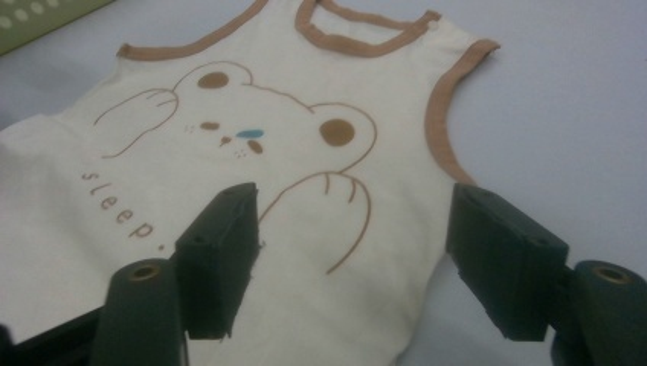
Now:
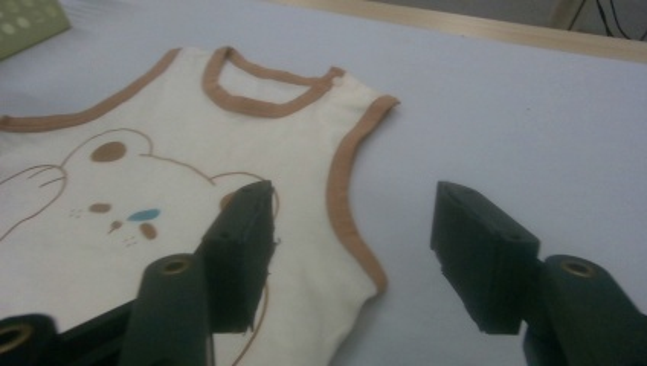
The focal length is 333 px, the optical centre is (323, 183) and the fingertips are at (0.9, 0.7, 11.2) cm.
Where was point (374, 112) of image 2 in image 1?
[472, 55]
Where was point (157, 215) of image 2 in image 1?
[262, 135]
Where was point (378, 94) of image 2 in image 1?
[476, 37]
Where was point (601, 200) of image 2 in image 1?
out of view
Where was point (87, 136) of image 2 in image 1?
[193, 66]
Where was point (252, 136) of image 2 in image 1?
[347, 72]
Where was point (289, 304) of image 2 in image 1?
[391, 216]
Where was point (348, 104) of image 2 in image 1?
[444, 47]
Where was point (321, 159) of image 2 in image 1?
[417, 95]
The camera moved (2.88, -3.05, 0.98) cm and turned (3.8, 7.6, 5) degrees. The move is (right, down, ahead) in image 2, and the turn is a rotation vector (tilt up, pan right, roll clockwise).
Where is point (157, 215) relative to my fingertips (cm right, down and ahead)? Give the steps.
In image 1: (262, 135)
Lens distortion: small
With the camera's turn undone = (262, 135) rotated by (-3.8, -7.6, -5) degrees = (212, 164)
Disparity in x = 212 − 157 = 55 px
Pixels from centre = 212 − 323 = -111 px
Depth = (focal length × move right − pixels from centre × move ahead) / disparity = (333 × 2.88 − (-111) × 0.98) / 55 = (959.04 − (-108.78)) / 55 = 1067.82 / 55 = 19.4 cm
Right of the camera = (x − centre x) × depth / focal length = (157 − 323) × 19.4 / 333 = -9.7 cm
Down from the camera = (y − centre y) × depth / focal length = (215 − 183) × 19.4 / 333 = 1.9 cm
From the fingertips = (right, down, depth) − fingertips = (-9.7, 1.9, 19.4) − (0.9, 0.7, 11.2) = (-10.6, 1.2, 8.2) cm
Between the fingers? no
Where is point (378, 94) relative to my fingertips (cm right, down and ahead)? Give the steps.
In image 1: (476, 37)
Lens distortion: small
With the camera's turn undone = (476, 37) rotated by (-3.8, -7.6, -5) degrees = (411, 59)
Disparity in y = 59 − 94 = -35 px
Pixels from centre = 59 − 183 = -124 px
Depth = (focal length × move down − pixels from centre × move ahead) / disparity = (333 × (-3.05) − (-124) × 0.98) / (-35) = (-1015.65 − (-121.52)) / (-35) = -894.13 / (-35) = 25.5 cm
Right of the camera = (x − centre x) × depth / focal length = (378 − 323) × 25.5 / 333 = 4.2 cm
Down from the camera = (y − centre y) × depth / focal length = (94 − 183) × 25.5 / 333 = -6.8 cm
From the fingertips = (right, down, depth) − fingertips = (4.2, -6.8, 25.5) − (0.9, 0.7, 11.2) = (3.3, -7.5, 14.3) cm
Between the fingers? no
